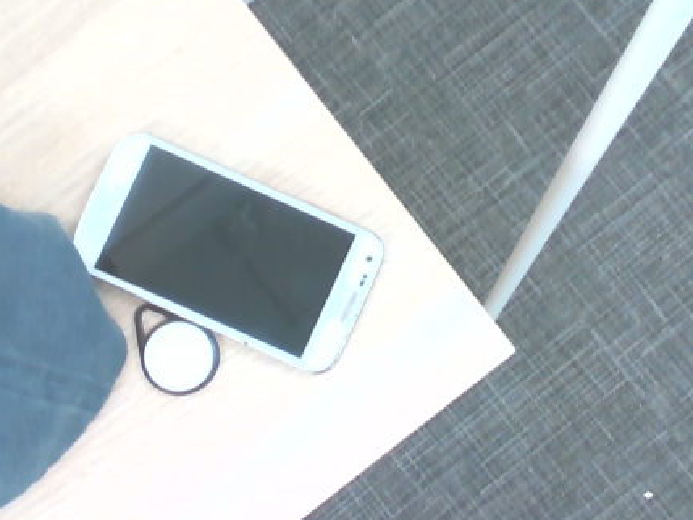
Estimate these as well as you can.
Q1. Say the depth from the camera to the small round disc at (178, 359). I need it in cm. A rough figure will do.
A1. Its depth is about 49 cm.

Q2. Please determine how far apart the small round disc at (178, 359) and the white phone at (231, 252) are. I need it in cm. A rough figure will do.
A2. My estimate is 6 cm.

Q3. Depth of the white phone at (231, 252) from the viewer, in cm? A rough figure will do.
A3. Maybe 49 cm.

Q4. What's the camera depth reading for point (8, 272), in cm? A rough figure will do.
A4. About 46 cm.

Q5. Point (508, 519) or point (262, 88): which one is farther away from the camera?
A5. Point (508, 519), by depth.

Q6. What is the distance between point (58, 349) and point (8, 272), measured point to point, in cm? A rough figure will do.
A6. Straight line: 4 cm.

